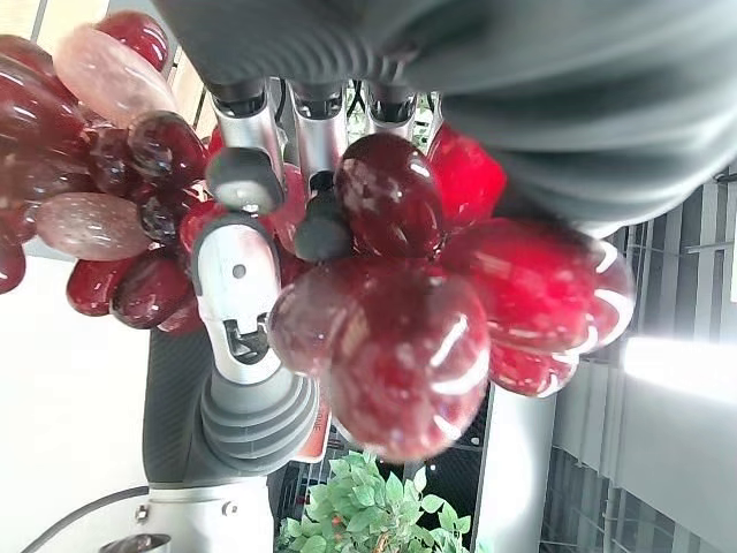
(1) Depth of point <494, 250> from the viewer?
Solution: roughly 6.5 centimetres
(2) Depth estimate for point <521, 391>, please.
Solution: roughly 8.2 centimetres
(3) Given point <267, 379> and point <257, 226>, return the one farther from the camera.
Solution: point <267, 379>
